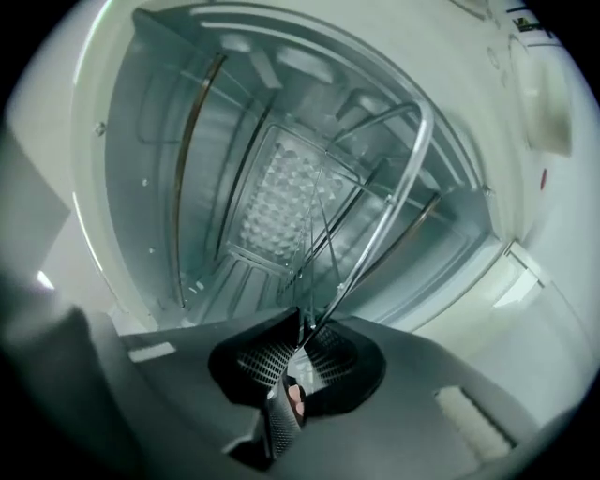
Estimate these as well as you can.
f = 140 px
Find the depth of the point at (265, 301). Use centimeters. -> That's 27.8 centimetres.
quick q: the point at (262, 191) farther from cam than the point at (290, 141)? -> yes
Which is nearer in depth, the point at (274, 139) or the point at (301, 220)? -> Looks like the point at (274, 139).
